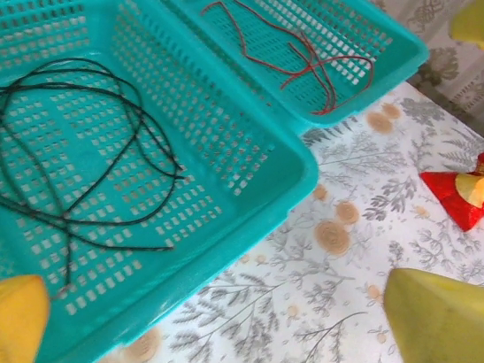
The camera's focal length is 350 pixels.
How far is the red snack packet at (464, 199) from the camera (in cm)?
41.2
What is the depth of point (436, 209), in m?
0.428
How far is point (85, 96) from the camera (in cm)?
40.1
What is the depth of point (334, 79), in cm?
51.8
